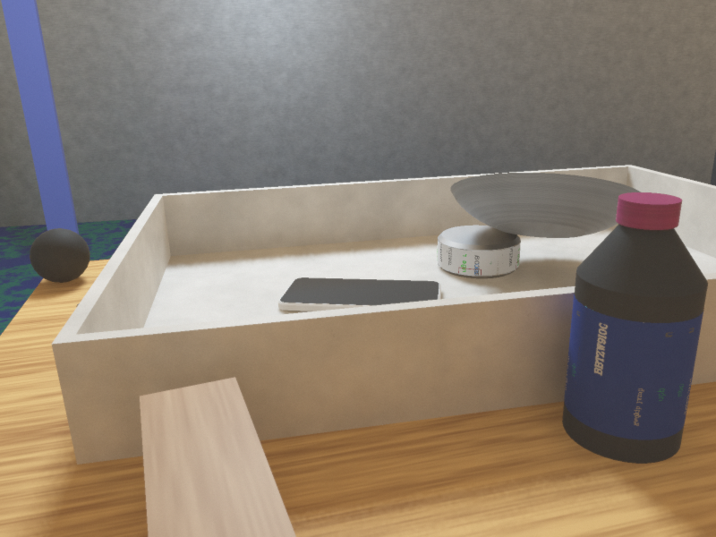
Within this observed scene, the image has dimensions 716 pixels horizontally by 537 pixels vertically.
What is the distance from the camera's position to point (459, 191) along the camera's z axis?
0.567 m

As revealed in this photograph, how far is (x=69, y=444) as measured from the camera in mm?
357

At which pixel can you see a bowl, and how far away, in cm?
(541, 203), 51.4 cm

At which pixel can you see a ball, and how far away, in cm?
[59,255], 60.3 cm

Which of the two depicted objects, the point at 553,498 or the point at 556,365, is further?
the point at 556,365

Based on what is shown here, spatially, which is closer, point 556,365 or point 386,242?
point 556,365

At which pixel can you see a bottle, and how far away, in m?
(635, 336), 0.303 m

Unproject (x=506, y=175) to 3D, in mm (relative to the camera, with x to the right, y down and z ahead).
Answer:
(126, -79, 511)

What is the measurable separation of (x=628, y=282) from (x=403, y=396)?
14.4 cm

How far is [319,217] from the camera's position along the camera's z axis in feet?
2.364

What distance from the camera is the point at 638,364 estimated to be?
0.307 m

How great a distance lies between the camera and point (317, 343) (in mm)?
342

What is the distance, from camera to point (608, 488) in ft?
1.007

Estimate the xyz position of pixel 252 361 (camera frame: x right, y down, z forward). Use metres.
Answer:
(-0.059, 0.052, 0.338)

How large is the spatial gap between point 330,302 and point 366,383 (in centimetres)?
18.1

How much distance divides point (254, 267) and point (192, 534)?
464 mm

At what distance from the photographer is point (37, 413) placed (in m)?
0.391

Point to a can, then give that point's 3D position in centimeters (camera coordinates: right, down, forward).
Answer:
[478,251], at (11.8, -1.6, 58.7)

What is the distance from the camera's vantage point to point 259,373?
1.119ft

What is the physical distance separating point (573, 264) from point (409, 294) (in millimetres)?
205

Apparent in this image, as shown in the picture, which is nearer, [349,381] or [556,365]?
[349,381]
